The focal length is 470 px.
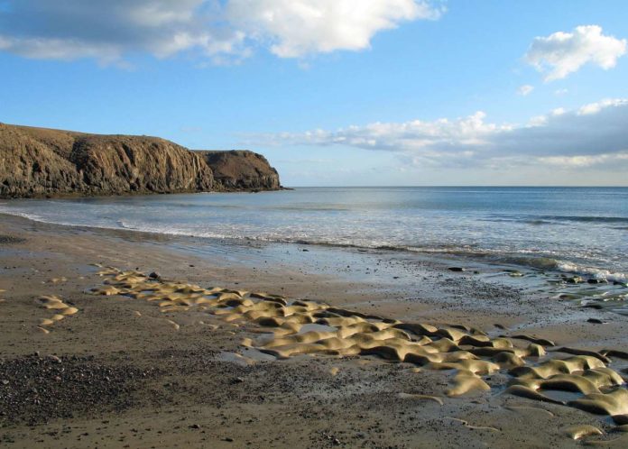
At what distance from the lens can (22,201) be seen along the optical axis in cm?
6438

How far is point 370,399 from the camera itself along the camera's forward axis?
4.30 meters

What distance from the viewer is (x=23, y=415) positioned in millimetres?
3750

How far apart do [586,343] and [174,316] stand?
6.06 meters

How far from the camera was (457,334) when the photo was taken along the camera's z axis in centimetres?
663

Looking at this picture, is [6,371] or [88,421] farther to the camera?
[6,371]

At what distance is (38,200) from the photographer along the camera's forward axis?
6812cm

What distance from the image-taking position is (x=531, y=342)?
6.61 metres

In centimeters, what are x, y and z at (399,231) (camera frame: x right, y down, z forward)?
(454, 36, 2511)

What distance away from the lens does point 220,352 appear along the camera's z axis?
18.5 ft

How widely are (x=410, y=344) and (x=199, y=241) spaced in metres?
15.4

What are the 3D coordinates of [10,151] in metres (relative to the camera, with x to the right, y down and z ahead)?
(-49.55, -12.00, 76.94)

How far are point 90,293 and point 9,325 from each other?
238cm

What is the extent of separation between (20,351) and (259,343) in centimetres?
273

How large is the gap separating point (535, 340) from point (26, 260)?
12.8 metres

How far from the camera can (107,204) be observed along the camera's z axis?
58062 mm

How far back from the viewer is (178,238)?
2120 cm

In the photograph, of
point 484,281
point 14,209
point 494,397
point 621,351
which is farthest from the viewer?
point 14,209

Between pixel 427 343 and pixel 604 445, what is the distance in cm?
271

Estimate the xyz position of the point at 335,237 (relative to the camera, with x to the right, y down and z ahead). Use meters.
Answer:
(0.98, 0.60, 21.75)

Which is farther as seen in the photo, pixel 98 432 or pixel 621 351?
pixel 621 351

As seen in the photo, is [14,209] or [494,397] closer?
[494,397]

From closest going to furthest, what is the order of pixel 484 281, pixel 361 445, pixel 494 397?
pixel 361 445
pixel 494 397
pixel 484 281
